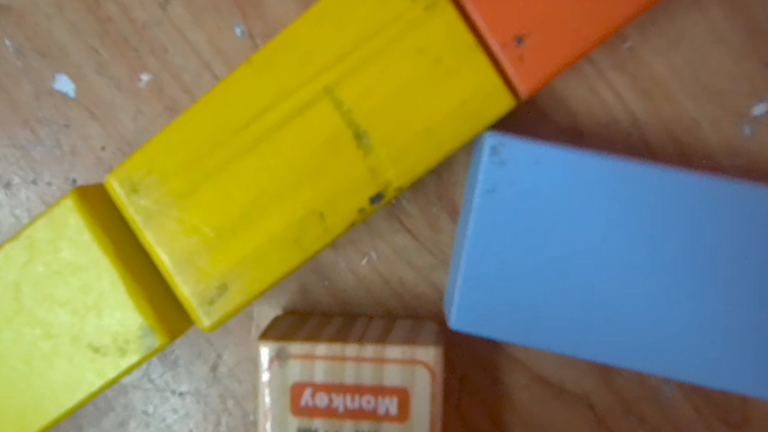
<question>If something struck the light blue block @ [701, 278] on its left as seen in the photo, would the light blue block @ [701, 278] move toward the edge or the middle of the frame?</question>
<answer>The edge</answer>
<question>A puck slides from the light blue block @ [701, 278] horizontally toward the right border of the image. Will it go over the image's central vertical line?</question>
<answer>No</answer>
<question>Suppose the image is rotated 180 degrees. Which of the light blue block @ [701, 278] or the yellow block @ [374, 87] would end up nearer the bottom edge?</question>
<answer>The yellow block</answer>
